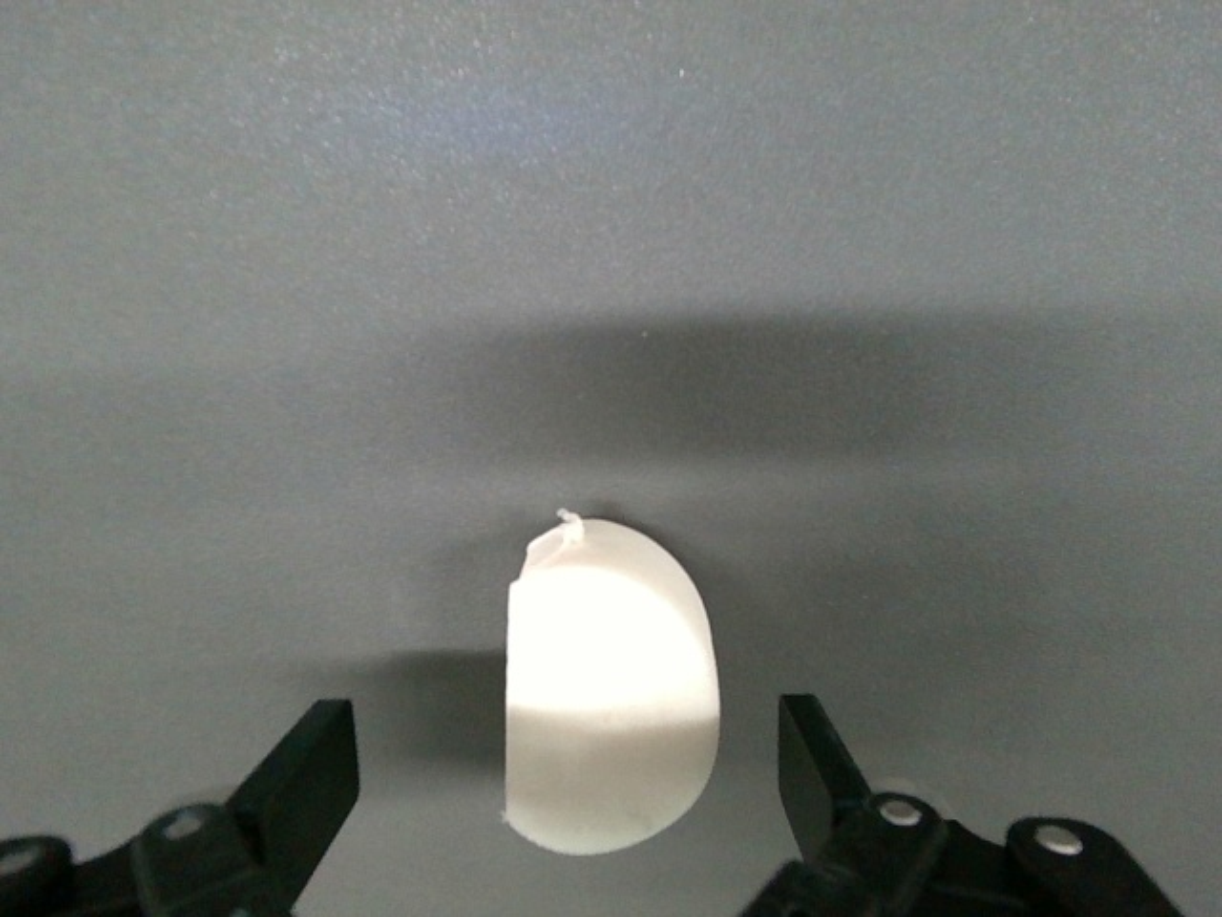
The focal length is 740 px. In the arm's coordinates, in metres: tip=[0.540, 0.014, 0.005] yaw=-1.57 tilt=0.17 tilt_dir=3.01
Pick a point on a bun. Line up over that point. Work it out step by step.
Bun: pixel (611, 702)
Spot straight below the gripper: (570, 746)
Error right in the image ~ 0.011 m
Error up in the image ~ 0.026 m
Image right, in the arm's axes = (cos(yaw), sin(yaw)) = (cos(-1.57), sin(-1.57)) = (0.001, -1.000)
Image up, in the arm's axes = (-sin(yaw), cos(yaw)) = (1.000, 0.001)
Move = error right * image right + error up * image up = 0.011 * (0.001, -1.000) + 0.026 * (1.000, 0.001) = (0.026, -0.011) m
Target = tip + move = (0.540, 0.014) + (0.026, -0.011) = (0.566, 0.003) m
Length of the move = sqrt(0.026**2 + (-0.011)**2) = 0.028 m
Lined up before moving (within 0.02 m)? 0.028 >= 0.02, so no
